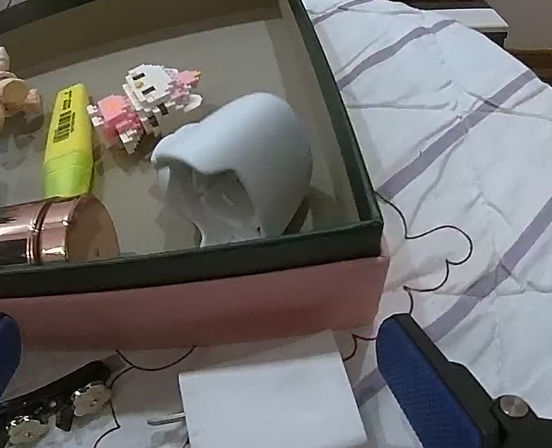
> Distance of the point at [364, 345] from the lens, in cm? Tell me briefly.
The depth is 14.4 centimeters.
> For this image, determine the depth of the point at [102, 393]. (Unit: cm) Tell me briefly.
Close to 13.5 centimeters.
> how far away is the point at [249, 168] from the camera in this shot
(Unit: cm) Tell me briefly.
13.2 centimeters.
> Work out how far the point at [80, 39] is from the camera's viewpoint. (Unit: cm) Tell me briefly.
26.6 centimeters from the camera.
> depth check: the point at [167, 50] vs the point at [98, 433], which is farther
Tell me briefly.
Farther: the point at [167, 50]
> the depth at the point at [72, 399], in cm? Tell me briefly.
12.9 centimeters from the camera.
